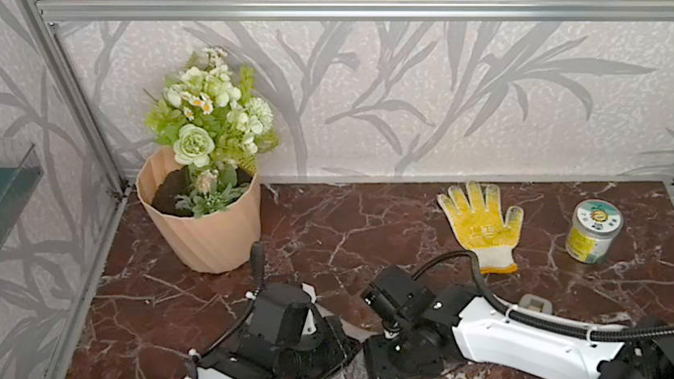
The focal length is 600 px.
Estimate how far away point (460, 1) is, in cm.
96.8
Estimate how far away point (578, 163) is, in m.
1.253
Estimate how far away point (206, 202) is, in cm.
94.6
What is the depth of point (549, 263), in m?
1.104
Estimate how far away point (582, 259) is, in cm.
109.5
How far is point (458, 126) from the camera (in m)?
1.176
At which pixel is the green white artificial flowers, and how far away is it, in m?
(209, 112), 0.917 m
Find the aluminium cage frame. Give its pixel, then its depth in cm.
(55, 12), 94.9 cm
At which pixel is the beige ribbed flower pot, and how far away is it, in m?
(222, 243), 0.983 m
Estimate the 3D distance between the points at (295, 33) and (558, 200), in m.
0.605
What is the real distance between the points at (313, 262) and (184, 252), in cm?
23.0
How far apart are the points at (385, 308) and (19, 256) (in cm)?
62.6
